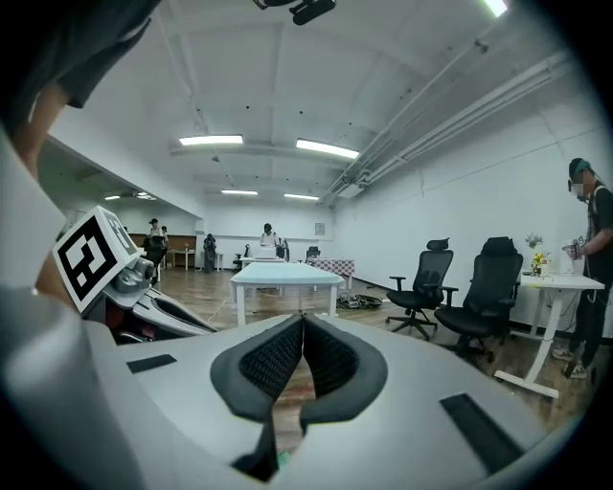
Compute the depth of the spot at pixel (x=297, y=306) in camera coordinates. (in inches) 87.8 in.
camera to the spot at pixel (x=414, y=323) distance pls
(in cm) 125.1 cm.
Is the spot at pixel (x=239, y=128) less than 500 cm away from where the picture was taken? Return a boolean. True
